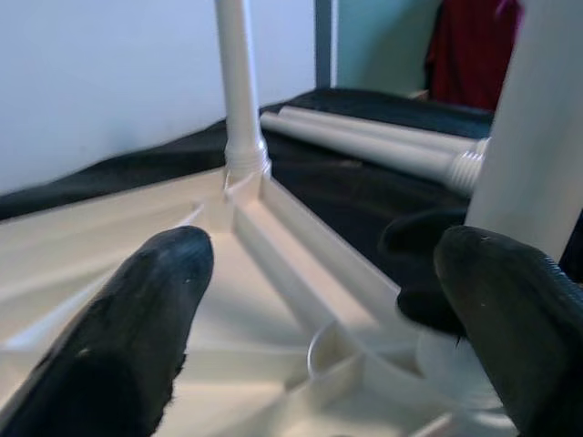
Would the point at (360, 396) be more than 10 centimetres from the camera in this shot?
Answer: Yes.
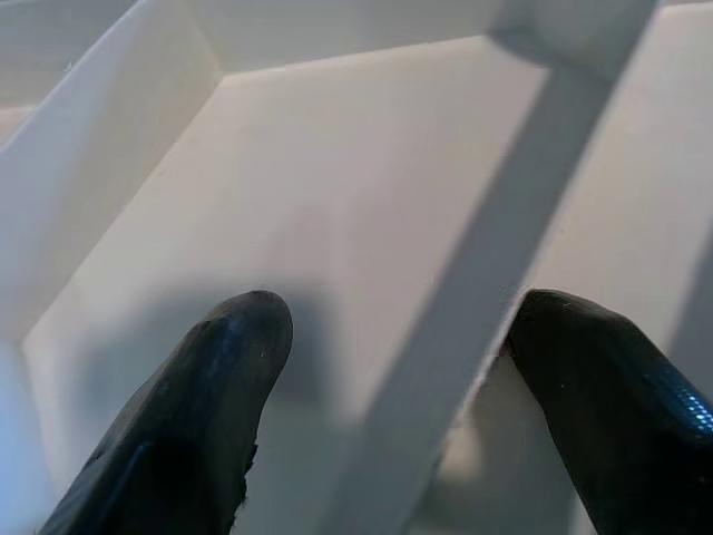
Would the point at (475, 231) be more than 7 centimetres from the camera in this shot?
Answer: Yes.
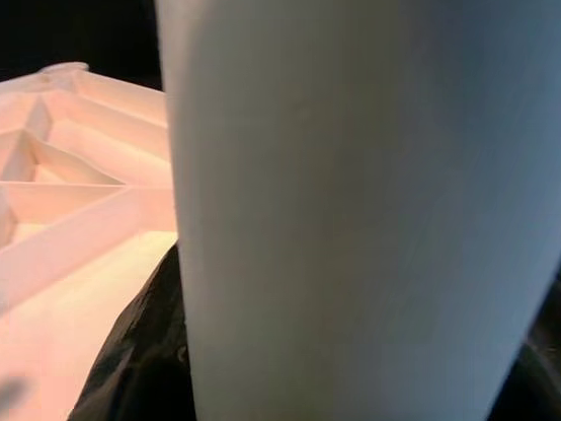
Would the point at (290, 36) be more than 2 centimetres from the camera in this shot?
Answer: Yes.
